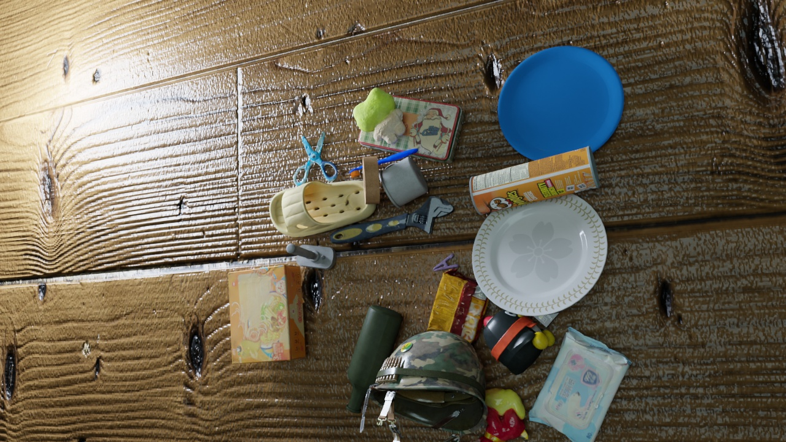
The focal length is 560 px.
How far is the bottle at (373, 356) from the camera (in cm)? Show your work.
Opposite edges: (386, 307), (351, 412)
True span parallel to the image plane: about 21.6 cm
Span in the image = sqrt((386 - 351)^2 + (412 - 307)^2) = 111 px
Depth = focal length * true span / span in the image = 560 * 21.6 / 111 = 109.0 cm
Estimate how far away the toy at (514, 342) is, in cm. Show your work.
Opposite edges: (486, 316), (530, 365)
True span parallel to the image plane: about 11.7 cm
Span in the image = sqrt((530 - 486)^2 + (365 - 316)^2) = 66 px
Depth = focal length * true span / span in the image = 560 * 11.7 / 66 = 99.3 cm
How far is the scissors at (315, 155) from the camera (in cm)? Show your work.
Opposite edges: (302, 135), (301, 184)
True span parallel to the image plane: about 10.7 cm
Span in the image = sqrt((302 - 301)^2 + (184 - 135)^2) = 49 px
Depth = focal length * true span / span in the image = 560 * 10.7 / 49 = 122.3 cm
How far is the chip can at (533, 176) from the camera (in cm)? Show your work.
Opposite edges: (470, 196), (595, 166)
True span parallel to the image plane: about 23.1 cm
Span in the image = sqrt((595 - 470)^2 + (196 - 166)^2) = 129 px
Depth = focal length * true span / span in the image = 560 * 23.1 / 129 = 100.3 cm
